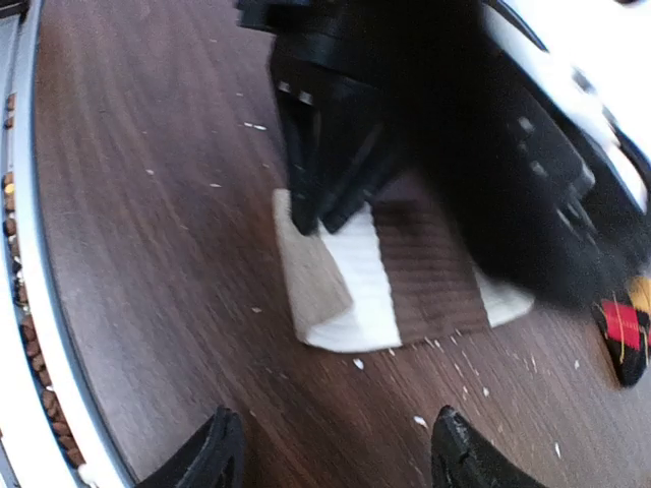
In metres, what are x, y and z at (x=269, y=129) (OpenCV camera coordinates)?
(-0.036, -0.066, 0.193)

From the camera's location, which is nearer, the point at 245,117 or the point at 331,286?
the point at 331,286

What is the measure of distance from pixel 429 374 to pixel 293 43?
0.490ft

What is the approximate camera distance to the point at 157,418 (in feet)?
0.337

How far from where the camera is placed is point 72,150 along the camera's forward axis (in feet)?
0.453

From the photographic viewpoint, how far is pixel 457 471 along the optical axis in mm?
73

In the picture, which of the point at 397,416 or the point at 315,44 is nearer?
the point at 315,44

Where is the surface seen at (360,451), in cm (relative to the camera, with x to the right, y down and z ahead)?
(1.2, 8.6, 12.3)

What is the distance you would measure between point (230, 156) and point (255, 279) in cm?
7.0

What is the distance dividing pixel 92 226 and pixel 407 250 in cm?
15.8

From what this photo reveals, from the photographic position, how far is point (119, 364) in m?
0.107

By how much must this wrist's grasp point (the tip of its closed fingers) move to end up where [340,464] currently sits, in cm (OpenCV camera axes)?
(0.2, 3.4, 2.6)

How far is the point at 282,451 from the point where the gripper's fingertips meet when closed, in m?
0.038

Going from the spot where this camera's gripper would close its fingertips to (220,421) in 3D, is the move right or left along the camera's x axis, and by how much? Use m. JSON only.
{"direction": "left", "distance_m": 0.032}

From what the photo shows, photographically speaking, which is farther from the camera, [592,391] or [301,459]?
[592,391]

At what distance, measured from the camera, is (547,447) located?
0.501ft

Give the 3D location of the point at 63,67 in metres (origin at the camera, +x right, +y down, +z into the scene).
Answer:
(-0.177, -0.115, 0.160)

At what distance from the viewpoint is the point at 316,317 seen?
0.479 ft

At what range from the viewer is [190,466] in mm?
61

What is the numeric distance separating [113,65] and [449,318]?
0.848ft

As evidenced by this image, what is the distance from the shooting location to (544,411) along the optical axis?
0.542 feet

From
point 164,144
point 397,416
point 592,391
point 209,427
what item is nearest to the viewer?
point 209,427

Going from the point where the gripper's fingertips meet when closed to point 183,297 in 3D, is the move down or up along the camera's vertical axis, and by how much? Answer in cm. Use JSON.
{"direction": "up", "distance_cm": 3.2}

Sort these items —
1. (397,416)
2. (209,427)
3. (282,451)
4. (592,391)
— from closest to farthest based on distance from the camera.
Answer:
(209,427) < (282,451) < (397,416) < (592,391)

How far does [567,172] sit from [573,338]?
225mm

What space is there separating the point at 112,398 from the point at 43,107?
6.59 inches

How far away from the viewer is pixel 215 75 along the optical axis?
201 millimetres
